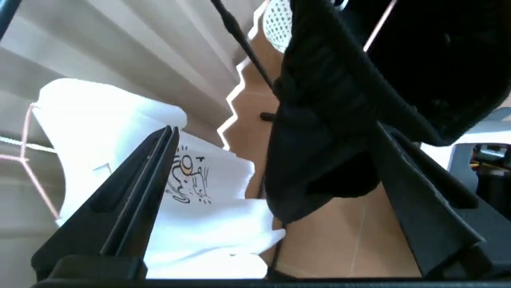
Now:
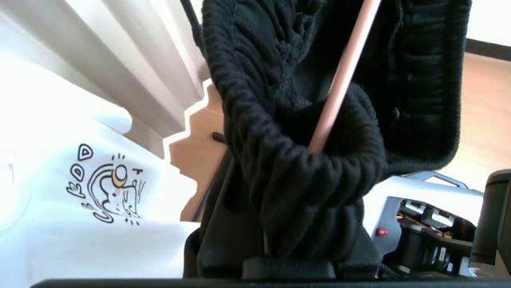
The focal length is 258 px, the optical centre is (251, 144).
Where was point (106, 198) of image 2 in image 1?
[180, 184]
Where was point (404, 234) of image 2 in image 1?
[483, 182]
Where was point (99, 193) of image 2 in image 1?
[173, 181]
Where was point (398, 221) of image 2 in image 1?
[474, 169]
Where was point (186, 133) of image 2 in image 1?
[233, 118]
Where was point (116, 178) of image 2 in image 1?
[184, 167]
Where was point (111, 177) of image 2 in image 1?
[180, 166]
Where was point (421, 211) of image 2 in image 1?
[502, 154]
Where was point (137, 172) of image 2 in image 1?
[200, 160]
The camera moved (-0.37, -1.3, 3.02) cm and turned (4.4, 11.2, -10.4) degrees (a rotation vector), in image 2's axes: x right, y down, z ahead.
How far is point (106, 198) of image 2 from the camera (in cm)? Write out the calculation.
In image 1: (180, 184)
Lens distortion: small
Without the rotation = (180, 184) rotated by (-4.4, -11.2, 10.4) degrees = (112, 189)
Disparity in y = 189 - 198 = -9 px, too small to triangulate
Depth ≈ 52.2 cm
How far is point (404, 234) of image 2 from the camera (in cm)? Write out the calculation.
In image 1: (483, 182)
Lens distortion: small
Without the rotation = (483, 182) rotated by (-4.4, -11.2, 10.4) degrees = (397, 228)
Disparity in x = 397 - 404 = -7 px, too small to triangulate
Depth ≈ 94.7 cm
